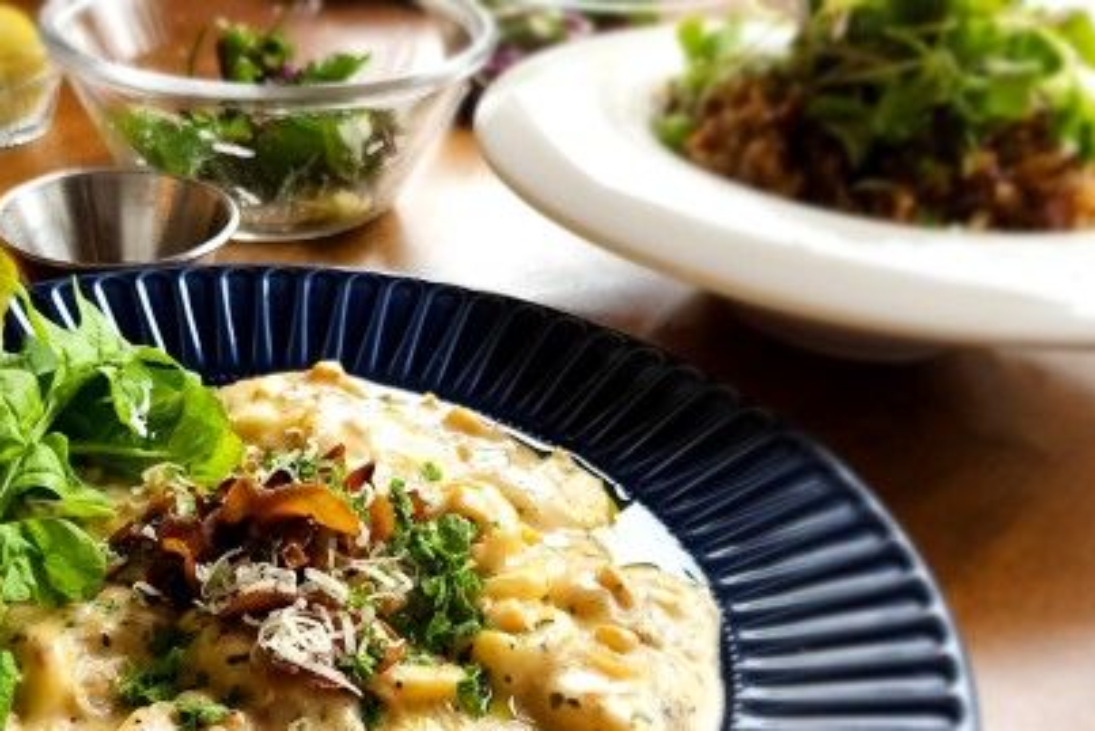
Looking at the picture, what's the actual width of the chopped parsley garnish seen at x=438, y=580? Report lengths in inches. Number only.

0.8

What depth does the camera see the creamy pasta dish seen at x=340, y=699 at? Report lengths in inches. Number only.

16.4

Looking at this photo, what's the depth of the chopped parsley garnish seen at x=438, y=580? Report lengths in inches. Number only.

17.6

